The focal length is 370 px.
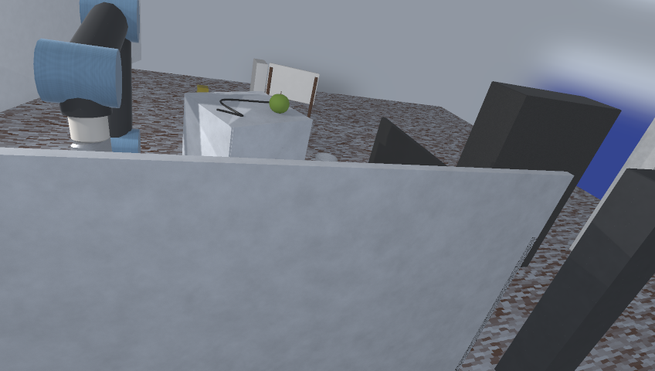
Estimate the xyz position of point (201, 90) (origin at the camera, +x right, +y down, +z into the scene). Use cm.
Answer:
(-79.1, -59.2, 232.1)

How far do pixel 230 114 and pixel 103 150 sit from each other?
1.138 ft

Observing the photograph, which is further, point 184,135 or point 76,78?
point 184,135

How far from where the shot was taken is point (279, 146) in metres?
1.078

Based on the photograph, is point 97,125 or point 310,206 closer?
point 310,206

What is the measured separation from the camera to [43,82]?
0.628 m

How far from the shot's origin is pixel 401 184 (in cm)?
68.2

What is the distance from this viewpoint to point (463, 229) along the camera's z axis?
0.815 metres

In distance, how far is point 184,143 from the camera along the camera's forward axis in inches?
44.95

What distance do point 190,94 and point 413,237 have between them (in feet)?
2.481

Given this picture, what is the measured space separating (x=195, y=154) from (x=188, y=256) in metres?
0.571

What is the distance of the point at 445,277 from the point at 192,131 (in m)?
0.803

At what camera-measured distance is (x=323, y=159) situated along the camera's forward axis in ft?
4.844

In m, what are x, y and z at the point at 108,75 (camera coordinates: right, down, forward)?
(-0.389, -0.195, 0.658)

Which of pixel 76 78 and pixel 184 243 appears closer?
pixel 184 243

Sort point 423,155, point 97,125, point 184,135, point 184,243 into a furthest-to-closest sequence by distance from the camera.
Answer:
point 423,155, point 184,135, point 97,125, point 184,243

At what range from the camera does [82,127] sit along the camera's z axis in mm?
693

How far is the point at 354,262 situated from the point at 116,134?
2.359 ft

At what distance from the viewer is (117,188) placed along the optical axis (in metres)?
0.507

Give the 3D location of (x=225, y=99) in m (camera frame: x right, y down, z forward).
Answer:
(-0.303, -0.255, 1.098)

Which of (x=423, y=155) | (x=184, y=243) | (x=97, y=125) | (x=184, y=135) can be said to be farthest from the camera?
(x=423, y=155)

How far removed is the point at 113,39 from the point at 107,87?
184mm

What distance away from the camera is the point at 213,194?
0.562 m
